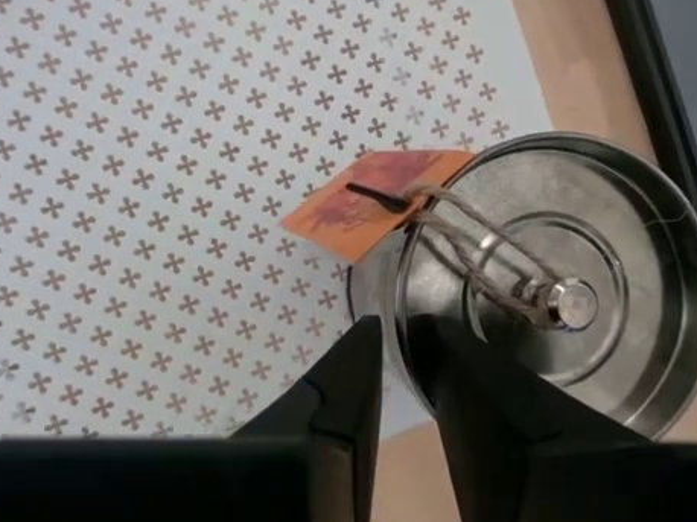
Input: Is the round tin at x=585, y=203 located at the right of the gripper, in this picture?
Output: yes
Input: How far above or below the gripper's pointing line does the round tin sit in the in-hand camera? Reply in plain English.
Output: Looks like 1.0 inches up.
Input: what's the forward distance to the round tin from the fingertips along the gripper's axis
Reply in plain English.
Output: 0.7 inches in the pointing direction.
